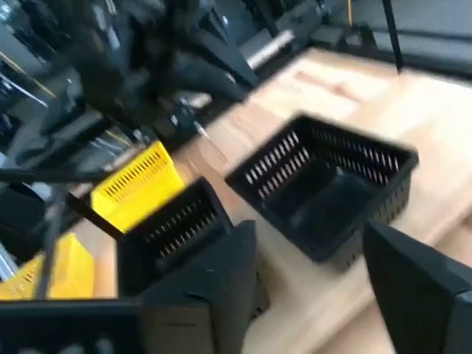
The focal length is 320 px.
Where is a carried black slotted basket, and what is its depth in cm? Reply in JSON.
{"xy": [189, 224], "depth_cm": 35.5}
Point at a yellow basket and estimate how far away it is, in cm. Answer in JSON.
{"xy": [73, 270], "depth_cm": 45.9}
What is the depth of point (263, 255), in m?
0.324
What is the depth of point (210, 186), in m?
0.326
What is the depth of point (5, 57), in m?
3.033
